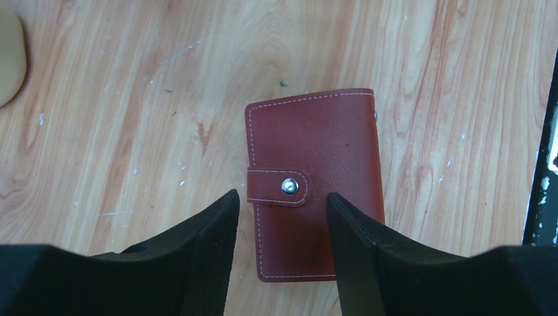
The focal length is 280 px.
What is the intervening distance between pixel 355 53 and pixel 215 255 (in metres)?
0.153

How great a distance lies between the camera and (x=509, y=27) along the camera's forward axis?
0.168 metres

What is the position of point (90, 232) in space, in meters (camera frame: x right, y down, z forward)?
(-0.146, 0.054, 0.212)

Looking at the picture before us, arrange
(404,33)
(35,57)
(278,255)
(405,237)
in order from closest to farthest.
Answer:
(405,237)
(278,255)
(404,33)
(35,57)

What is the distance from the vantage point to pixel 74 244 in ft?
0.700

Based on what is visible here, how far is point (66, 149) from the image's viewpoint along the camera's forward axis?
0.225 m

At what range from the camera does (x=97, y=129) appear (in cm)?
22.1

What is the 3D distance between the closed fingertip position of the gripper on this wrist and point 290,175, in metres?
0.014

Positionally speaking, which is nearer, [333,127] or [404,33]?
[333,127]

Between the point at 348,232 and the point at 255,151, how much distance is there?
85 mm

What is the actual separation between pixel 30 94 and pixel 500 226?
14.16 inches

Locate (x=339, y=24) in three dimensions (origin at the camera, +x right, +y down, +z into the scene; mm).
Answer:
(37, -92, 191)

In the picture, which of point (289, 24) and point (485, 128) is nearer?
point (485, 128)

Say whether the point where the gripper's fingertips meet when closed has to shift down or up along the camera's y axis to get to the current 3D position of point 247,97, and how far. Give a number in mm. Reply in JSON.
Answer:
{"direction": "up", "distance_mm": 63}

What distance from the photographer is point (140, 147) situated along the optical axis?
0.211 meters

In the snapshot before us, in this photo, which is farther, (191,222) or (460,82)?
(460,82)

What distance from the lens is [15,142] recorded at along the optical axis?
0.776 ft

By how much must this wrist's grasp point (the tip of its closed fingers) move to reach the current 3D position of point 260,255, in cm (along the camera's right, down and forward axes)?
(-1.2, 3.4, 1.0)

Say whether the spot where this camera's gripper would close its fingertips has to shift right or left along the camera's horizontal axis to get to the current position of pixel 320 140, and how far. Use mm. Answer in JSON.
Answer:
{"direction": "right", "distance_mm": 21}

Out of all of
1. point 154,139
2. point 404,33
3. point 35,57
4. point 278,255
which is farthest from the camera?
point 35,57

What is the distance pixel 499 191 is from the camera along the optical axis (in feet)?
0.524

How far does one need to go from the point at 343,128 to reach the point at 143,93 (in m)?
0.156

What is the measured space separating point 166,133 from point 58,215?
0.362 feet

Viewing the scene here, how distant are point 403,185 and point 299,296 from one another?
0.093 meters

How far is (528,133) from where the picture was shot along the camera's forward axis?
16.0 cm

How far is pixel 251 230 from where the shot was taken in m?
0.187

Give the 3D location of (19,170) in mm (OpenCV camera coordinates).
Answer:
(-219, 8, 232)
